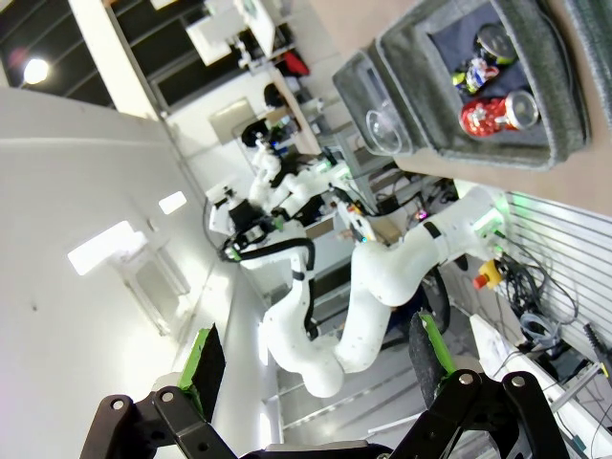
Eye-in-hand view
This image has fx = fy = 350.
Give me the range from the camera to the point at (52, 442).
1.14 m.
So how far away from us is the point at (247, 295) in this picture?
5.05 m.
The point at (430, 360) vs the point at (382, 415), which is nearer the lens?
The point at (430, 360).
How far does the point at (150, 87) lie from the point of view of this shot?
5.32 m.
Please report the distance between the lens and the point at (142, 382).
2.05 m.
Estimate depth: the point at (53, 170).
2.23 m.
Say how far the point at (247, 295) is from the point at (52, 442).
3.93 m.
